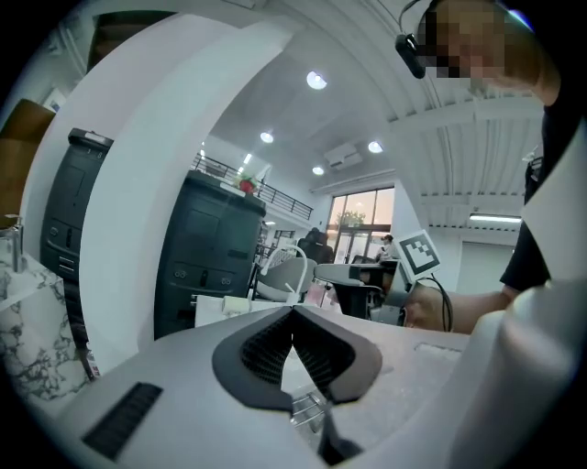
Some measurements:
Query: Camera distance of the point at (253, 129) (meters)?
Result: 4.38 metres
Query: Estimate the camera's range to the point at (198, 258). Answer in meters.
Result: 0.60 metres
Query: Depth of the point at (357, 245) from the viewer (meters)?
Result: 5.55 metres
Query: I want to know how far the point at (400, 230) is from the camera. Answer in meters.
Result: 4.00 metres
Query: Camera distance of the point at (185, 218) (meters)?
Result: 0.55 metres
